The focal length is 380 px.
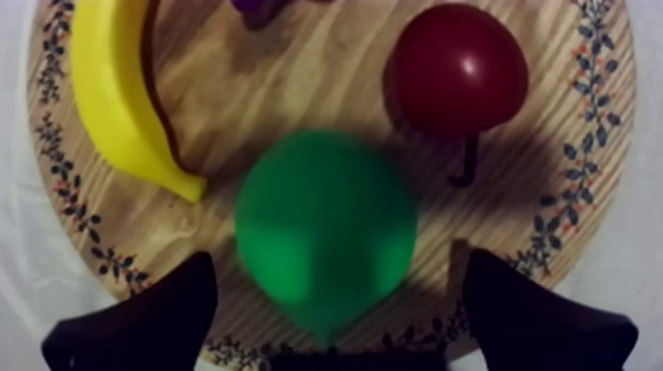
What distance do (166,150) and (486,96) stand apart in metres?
0.136

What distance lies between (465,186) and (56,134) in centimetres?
22.0

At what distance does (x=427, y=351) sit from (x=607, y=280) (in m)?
0.106

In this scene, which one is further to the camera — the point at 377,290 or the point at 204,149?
the point at 204,149

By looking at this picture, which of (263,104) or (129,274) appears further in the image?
(129,274)

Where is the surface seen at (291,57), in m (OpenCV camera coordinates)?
(-0.018, -0.058, 0.163)

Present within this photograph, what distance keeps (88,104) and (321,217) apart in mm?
120

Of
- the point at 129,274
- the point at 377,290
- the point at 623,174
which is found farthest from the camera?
the point at 129,274

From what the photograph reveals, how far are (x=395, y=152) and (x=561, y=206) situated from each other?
0.267 feet

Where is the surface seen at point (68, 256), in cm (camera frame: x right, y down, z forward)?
(-17.5, 4.5, 20.8)

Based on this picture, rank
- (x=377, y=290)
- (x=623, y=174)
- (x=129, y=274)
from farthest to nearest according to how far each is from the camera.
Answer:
(x=129, y=274) > (x=623, y=174) > (x=377, y=290)

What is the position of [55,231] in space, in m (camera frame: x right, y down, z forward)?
(-0.185, 0.029, 0.206)

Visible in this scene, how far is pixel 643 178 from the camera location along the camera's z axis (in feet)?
0.486

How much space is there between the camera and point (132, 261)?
0.190m

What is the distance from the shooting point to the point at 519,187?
0.155m

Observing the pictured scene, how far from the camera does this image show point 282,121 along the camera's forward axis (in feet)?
0.556

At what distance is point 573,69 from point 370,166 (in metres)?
0.108

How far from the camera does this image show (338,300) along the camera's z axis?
120mm

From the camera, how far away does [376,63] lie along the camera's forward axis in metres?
0.158

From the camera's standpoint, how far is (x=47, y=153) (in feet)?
0.601

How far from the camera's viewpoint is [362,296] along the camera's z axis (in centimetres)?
12.2

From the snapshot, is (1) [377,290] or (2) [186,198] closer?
(1) [377,290]

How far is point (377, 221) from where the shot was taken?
0.380 feet
